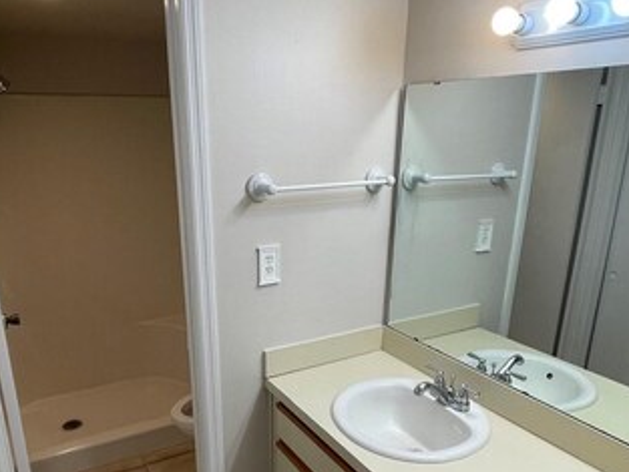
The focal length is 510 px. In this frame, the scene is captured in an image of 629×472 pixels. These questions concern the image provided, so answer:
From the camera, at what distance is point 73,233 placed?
9.54 ft

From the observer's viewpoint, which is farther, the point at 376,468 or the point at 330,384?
the point at 330,384

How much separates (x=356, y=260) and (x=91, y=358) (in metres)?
2.06

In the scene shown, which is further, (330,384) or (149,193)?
(149,193)

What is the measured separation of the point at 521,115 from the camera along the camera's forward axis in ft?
5.17

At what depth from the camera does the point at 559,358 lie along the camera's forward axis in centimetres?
149

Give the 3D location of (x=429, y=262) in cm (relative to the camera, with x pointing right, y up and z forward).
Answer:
(42, -11, 191)

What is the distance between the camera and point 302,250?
1.76 meters

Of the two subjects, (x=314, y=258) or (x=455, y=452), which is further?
(x=314, y=258)

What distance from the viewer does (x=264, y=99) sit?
1585 mm

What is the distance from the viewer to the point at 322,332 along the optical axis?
188cm

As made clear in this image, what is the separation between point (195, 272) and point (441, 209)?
905mm

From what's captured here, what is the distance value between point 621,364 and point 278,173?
1.10 m

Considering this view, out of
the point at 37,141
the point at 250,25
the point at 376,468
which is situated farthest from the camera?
the point at 37,141

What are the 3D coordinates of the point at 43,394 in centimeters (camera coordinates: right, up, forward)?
(-166, -97, 289)

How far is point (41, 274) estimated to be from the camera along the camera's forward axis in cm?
284

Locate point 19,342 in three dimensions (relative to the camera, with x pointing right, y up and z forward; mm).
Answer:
(-1721, -625, 2782)

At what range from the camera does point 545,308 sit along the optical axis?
152 cm

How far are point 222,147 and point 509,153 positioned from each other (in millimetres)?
891

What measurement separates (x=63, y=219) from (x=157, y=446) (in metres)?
1.40

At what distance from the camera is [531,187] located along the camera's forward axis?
157 cm

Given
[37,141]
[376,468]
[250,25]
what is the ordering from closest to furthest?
[376,468] < [250,25] < [37,141]

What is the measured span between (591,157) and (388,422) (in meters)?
1.01
